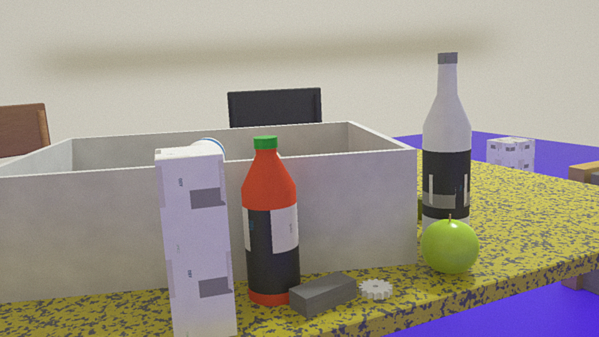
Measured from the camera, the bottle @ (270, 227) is 58 centimetres away.
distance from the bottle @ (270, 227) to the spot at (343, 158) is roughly 15 centimetres
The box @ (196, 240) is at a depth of 50 centimetres.
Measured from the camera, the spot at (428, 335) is 168 centimetres away.
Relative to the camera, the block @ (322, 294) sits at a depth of 57 centimetres.
